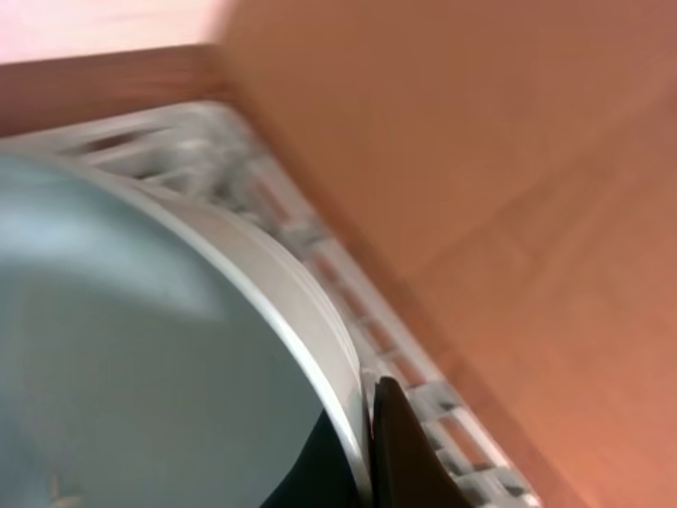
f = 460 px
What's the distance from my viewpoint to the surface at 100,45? 51.4 centimetres
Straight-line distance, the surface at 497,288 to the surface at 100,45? 51.8 centimetres
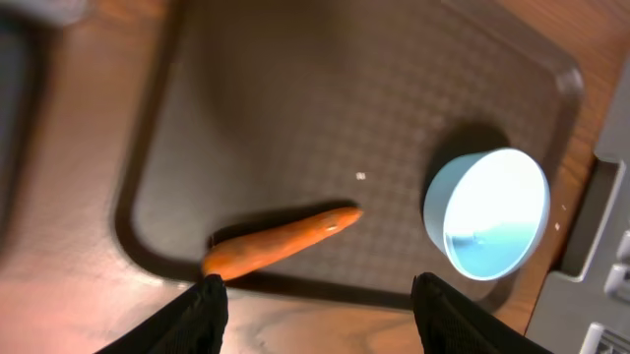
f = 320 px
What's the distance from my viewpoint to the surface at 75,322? 22.5 centimetres
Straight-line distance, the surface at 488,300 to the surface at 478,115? 21.3 centimetres
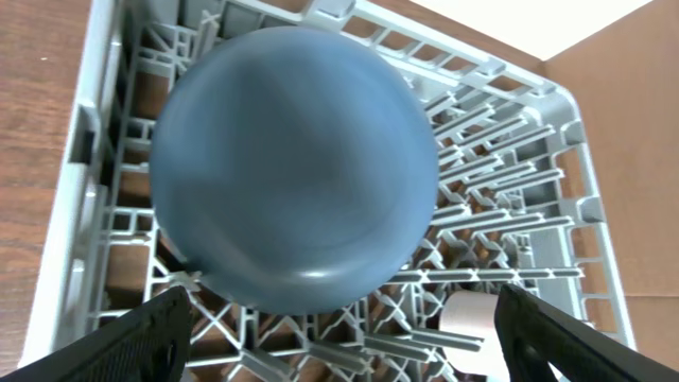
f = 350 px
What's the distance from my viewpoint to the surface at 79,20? 26.5 centimetres
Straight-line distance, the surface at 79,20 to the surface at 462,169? 37.3 centimetres
